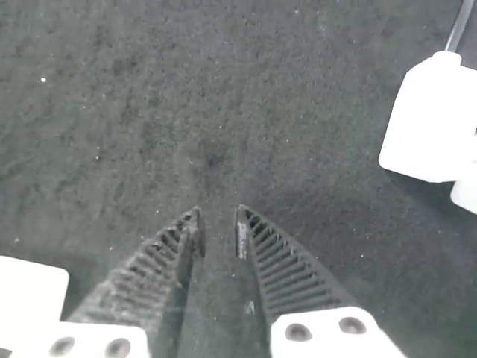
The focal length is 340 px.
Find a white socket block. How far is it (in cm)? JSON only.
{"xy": [433, 121], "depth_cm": 14.8}
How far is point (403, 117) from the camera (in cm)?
15.3
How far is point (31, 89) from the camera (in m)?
0.156
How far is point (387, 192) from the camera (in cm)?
15.4
